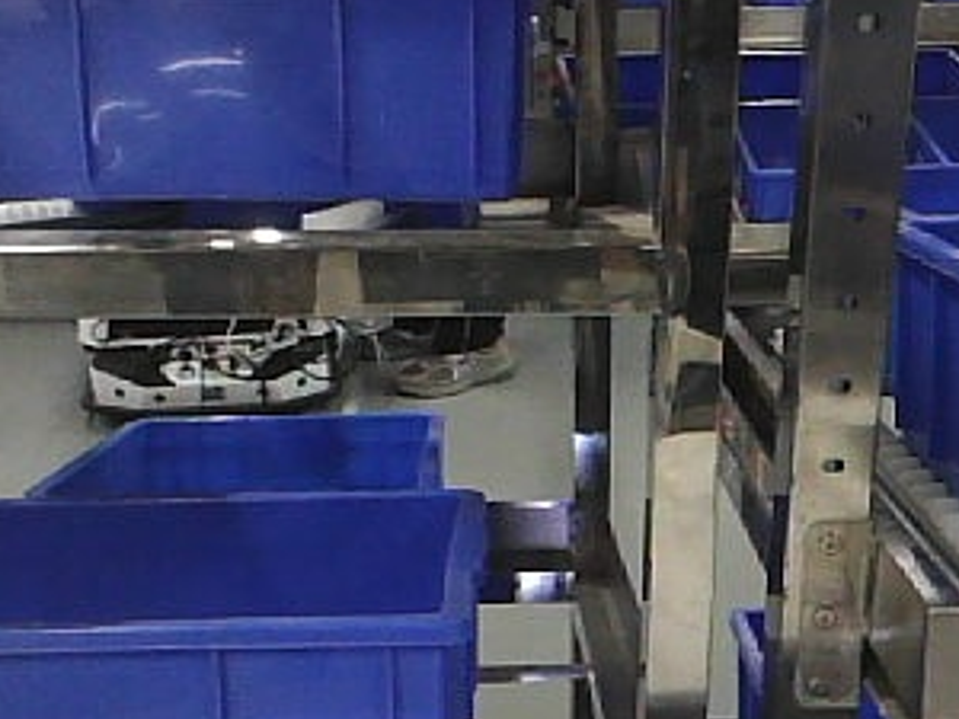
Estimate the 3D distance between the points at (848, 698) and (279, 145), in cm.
60.6
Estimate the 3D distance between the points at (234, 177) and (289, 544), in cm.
28.3
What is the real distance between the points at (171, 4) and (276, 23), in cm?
8.1
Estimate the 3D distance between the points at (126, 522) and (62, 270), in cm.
43.7
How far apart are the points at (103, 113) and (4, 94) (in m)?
0.08
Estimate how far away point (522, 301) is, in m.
0.83
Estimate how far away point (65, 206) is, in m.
1.19
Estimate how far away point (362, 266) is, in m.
0.82
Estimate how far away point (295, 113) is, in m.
1.19
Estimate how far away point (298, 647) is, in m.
0.91
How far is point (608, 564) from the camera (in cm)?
165.9
